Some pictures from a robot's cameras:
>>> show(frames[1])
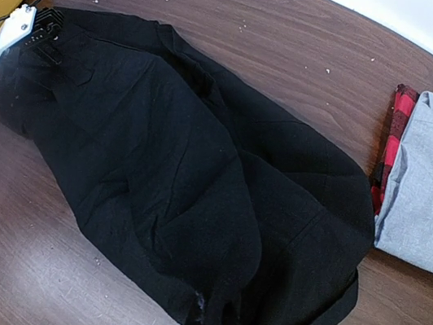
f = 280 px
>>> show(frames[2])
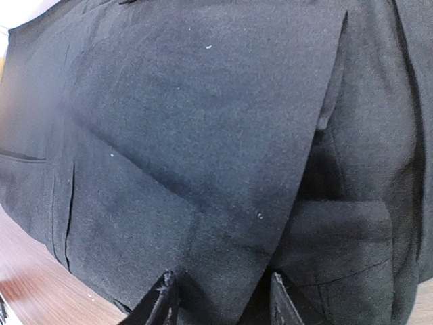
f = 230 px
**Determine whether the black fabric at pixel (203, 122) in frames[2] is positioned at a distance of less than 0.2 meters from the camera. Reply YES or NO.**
YES

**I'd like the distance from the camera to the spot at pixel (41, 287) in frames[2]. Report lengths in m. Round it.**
approx. 0.19 meters

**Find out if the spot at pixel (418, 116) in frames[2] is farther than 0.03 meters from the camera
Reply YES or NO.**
YES

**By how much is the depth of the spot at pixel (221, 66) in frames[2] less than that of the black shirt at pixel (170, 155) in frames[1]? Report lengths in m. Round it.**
0.16 meters

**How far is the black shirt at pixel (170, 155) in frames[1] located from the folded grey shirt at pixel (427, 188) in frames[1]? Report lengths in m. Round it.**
approx. 0.29 meters

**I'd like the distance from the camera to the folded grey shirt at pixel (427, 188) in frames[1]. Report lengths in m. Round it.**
approx. 0.25 meters

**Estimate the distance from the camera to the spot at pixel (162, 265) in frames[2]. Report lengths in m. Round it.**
approx. 0.10 meters

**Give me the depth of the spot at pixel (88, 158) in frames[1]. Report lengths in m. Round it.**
approx. 0.29 meters

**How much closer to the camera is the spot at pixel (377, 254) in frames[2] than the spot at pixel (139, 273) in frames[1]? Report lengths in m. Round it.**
0.18 meters

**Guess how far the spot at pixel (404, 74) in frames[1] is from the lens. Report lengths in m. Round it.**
approx. 0.34 meters

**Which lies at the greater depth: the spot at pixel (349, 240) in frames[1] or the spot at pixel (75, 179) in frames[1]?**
the spot at pixel (75, 179) in frames[1]

